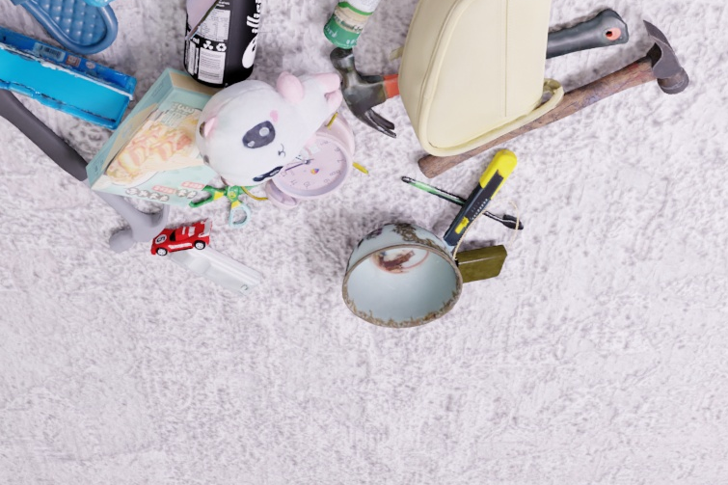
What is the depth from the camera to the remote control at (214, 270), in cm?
126.8
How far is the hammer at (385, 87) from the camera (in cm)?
103.5
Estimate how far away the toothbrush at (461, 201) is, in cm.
118.8
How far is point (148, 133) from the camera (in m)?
1.059
